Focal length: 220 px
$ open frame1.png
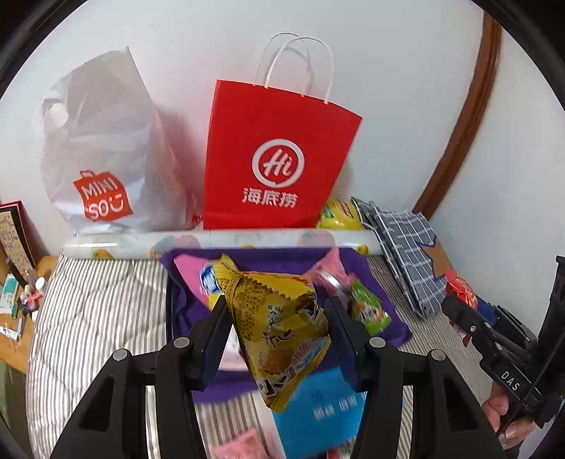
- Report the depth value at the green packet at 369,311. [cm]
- 27.6 cm.
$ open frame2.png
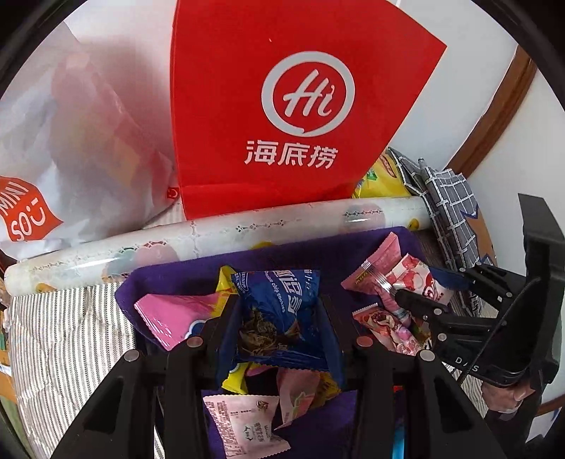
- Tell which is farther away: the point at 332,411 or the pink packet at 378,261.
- The pink packet at 378,261.
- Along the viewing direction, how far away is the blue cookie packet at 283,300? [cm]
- 10.7 cm.
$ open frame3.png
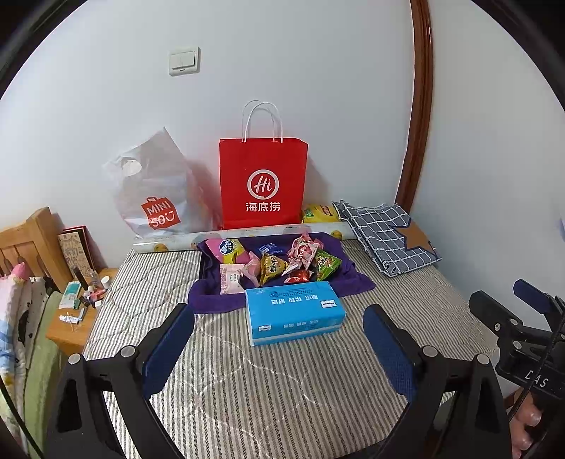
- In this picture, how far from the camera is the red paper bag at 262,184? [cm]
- 55.9 cm.
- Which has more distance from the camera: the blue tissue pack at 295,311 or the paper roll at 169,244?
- The paper roll.
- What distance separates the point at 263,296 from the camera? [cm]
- 34.9 cm.
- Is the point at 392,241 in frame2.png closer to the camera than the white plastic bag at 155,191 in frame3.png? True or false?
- True.
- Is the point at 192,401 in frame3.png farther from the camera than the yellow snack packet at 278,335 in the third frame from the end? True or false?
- True.
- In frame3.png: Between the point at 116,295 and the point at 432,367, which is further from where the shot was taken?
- The point at 116,295.
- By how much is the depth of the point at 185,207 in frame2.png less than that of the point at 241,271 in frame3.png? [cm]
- 20.3 cm.
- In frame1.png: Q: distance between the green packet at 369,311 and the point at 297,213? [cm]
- 21.8 cm.
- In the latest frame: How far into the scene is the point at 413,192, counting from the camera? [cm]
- 72.4 cm.
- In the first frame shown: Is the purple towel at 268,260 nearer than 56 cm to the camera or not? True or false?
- True.
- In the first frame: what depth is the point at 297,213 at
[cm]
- 40.3 cm.
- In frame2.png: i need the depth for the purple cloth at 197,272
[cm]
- 17.5 cm.
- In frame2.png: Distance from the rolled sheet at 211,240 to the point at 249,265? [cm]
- 4.0 cm.
